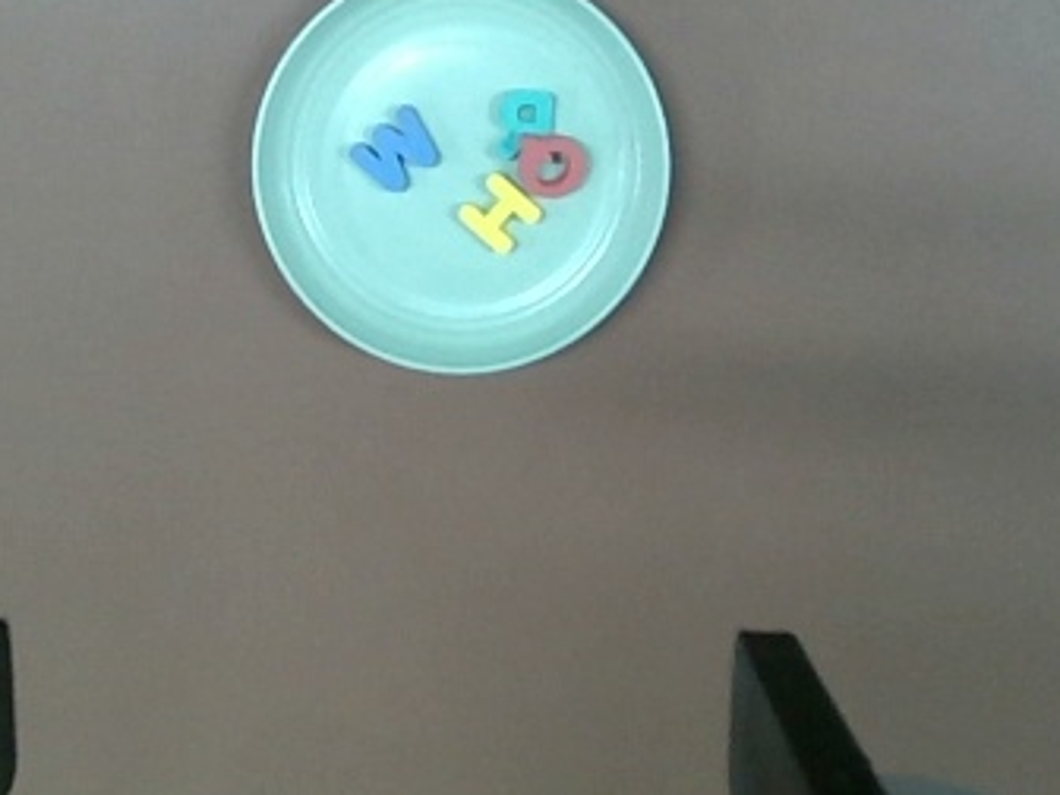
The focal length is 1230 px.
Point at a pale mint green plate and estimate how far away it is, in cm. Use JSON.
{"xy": [436, 36], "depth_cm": 59.6}
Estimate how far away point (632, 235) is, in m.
0.594
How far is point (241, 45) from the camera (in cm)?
60.3
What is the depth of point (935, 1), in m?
0.591
